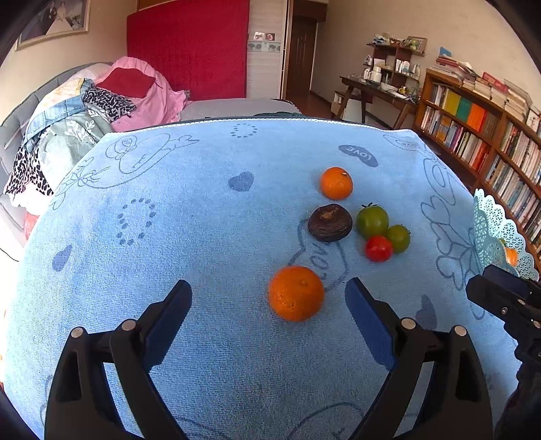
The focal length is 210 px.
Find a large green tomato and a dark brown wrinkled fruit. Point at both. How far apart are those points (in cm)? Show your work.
Large green tomato: pixel (373, 221), depth ≈ 18.6 cm
Dark brown wrinkled fruit: pixel (330, 223), depth ≈ 18.5 cm
Difference in the image plane ≈ 4.6 cm
Depth difference = 18.6 - 18.5 = 0.1 cm
Distance = sqrt(difference in the image plane^2 + depth difference^2) = sqrt(4.6^2 + 0.1^2) = 4.6 cm
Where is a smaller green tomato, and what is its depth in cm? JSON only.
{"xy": [398, 238], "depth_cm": 17.7}
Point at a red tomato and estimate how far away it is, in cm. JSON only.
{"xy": [379, 249], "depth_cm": 17.0}
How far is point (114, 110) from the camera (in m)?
0.752
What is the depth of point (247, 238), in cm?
19.1
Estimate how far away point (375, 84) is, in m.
1.517
